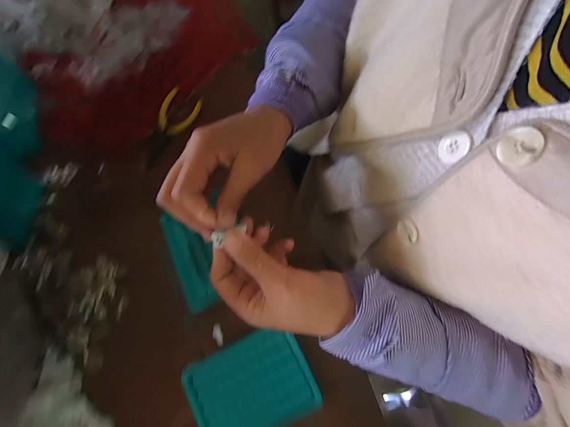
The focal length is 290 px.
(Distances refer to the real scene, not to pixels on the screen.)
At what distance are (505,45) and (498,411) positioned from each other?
0.296 m

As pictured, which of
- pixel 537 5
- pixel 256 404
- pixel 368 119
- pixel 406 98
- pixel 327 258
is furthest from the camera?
pixel 327 258

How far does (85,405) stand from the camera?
0.331m

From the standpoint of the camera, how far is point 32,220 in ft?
1.258

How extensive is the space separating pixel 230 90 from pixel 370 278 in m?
0.354

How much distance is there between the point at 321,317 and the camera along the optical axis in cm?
22.5

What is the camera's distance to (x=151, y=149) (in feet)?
1.338

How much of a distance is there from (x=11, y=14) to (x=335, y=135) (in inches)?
19.88

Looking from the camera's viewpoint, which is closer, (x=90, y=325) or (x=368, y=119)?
(x=368, y=119)

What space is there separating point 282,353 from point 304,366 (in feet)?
0.094

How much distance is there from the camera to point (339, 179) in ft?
1.211

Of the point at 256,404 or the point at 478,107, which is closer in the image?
the point at 478,107

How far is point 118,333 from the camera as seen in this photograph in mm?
347

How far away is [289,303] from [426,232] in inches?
4.88

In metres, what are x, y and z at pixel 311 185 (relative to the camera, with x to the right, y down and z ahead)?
(0.041, -0.043, 0.446)

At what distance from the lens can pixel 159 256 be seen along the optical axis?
1.256 feet

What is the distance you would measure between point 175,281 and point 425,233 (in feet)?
1.019

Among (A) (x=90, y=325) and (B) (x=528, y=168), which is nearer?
(B) (x=528, y=168)

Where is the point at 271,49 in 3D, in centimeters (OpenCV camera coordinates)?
(-1.5, -17.8, 30.8)

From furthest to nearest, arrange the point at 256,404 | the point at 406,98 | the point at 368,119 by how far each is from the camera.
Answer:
1. the point at 256,404
2. the point at 368,119
3. the point at 406,98

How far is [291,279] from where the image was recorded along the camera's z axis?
231 mm

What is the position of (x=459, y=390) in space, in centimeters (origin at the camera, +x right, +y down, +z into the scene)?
(15.0, 15.2, 24.6)

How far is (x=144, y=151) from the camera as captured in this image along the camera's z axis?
1.344ft
